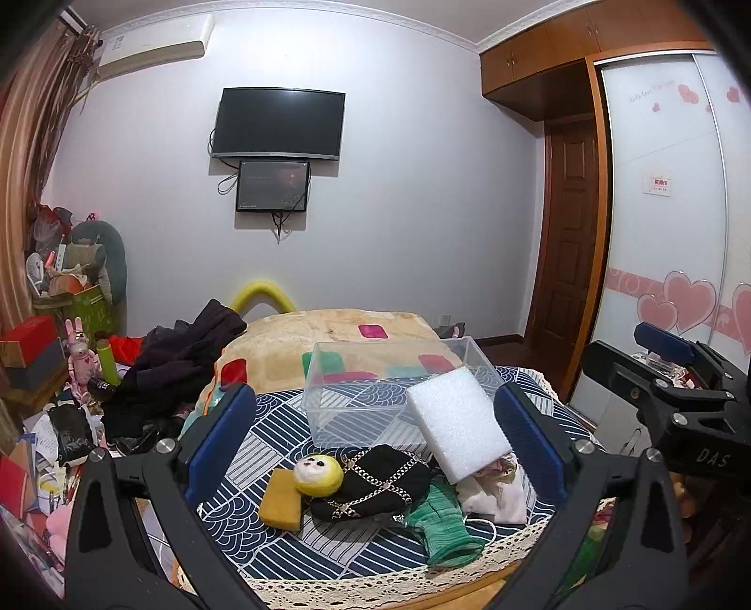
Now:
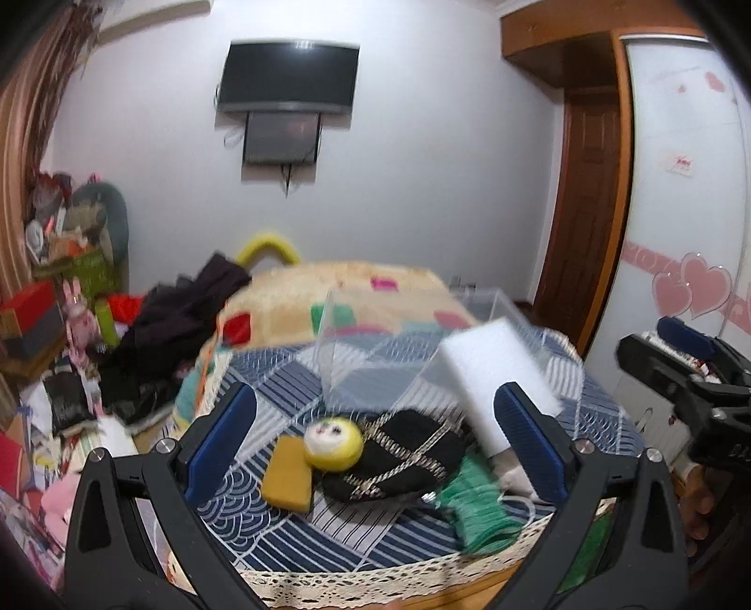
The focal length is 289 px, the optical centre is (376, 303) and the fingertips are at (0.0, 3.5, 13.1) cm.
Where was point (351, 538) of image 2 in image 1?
[334, 552]
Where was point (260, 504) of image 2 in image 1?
[258, 525]
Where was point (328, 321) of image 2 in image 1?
[316, 367]
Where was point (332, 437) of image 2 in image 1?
[316, 469]
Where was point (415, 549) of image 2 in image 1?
[389, 561]
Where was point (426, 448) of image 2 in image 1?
[396, 478]
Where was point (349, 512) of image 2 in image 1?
[334, 531]
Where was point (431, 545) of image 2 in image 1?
[403, 558]
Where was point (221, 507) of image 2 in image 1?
[225, 527]
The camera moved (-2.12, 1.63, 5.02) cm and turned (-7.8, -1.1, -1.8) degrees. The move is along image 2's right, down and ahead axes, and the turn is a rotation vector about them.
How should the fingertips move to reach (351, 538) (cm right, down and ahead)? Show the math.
Same point in image 1: (334, 552)
Lens distortion: too large to triangulate
Depth ~ 17.0 cm
Right of the camera ~ -2.0 cm
Down from the camera ~ 18.4 cm
From the fingertips = (right, down, depth) - fingertips = (-2.0, 18.4, 17.0) - (0.0, 3.5, 13.1) = (-2.0, 14.9, 3.9) cm
Is that point where the fingertips would close? no
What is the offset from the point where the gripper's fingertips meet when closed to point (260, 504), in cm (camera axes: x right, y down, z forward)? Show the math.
Same point in image 1: (258, 525)
Lens distortion: too large to triangulate
Depth ~ 19.0 cm
Right of the camera ~ -10.0 cm
Down from the camera ~ 17.4 cm
From the fingertips = (right, down, depth) - fingertips = (-10.0, 17.4, 19.0) - (0.0, 3.5, 13.1) = (-10.0, 13.9, 5.9) cm
Is that point where the fingertips would close? no
